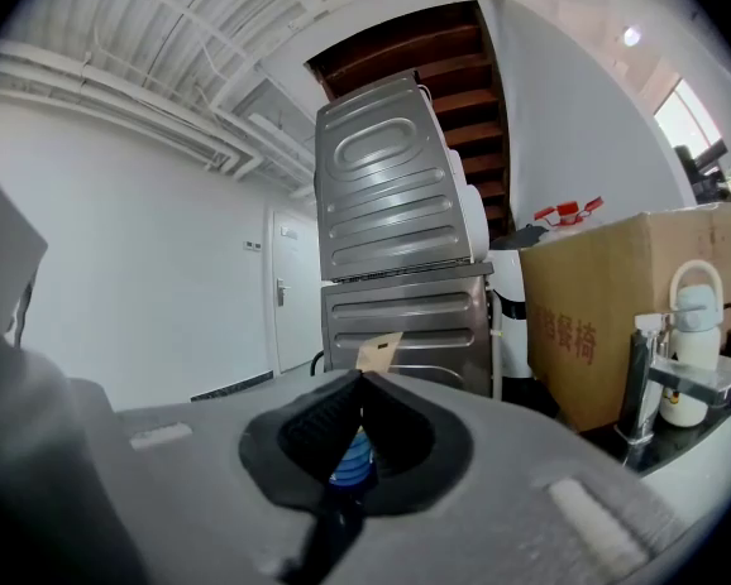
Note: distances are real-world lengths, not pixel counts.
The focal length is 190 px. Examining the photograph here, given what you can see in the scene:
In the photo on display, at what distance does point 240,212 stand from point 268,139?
839 millimetres

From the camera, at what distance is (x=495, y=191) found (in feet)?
5.055

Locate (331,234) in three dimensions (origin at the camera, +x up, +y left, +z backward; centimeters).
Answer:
(19.6, 11.3, -62.0)

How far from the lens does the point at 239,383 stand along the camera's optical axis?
1.612m

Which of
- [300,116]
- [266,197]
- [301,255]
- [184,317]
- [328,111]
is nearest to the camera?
[328,111]

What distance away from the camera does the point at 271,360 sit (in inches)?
77.83

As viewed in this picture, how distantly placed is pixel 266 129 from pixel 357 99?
46.04 inches

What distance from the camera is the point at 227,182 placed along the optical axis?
1574mm

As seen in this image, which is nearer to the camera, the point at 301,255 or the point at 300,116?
the point at 300,116

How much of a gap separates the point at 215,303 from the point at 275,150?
5.176ft

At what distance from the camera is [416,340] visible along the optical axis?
517mm

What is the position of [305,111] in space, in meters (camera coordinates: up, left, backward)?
(1.478, 0.489, -1.139)

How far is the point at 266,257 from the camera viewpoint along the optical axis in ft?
6.692

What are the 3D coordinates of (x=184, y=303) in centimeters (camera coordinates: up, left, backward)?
(-12.9, 153.4, -125.4)

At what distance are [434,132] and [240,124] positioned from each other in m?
1.643

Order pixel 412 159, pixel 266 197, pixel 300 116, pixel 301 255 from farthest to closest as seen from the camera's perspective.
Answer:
pixel 301 255 > pixel 266 197 > pixel 300 116 > pixel 412 159

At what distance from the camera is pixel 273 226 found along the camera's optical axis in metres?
2.142

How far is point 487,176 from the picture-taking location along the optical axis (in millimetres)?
1481

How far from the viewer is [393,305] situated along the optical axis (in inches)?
21.26

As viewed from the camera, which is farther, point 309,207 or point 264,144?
point 309,207

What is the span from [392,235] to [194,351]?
185.4 centimetres

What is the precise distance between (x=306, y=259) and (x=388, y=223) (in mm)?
2285

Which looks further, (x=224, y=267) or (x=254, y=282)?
(x=254, y=282)
